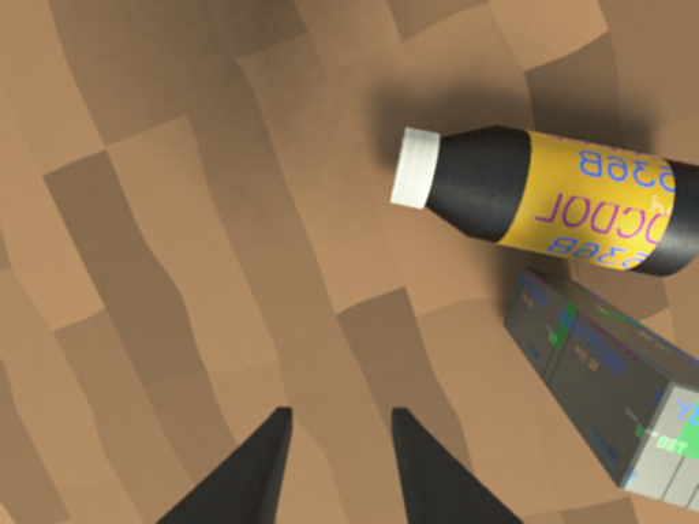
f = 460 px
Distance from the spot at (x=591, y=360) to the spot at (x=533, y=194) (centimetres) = 6.0
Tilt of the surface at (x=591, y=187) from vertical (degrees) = 74
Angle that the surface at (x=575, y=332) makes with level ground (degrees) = 90
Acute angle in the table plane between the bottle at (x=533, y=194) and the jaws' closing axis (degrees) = 11
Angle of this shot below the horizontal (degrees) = 77
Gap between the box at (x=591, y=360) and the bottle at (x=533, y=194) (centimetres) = 1.1
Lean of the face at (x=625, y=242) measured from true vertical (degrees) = 63
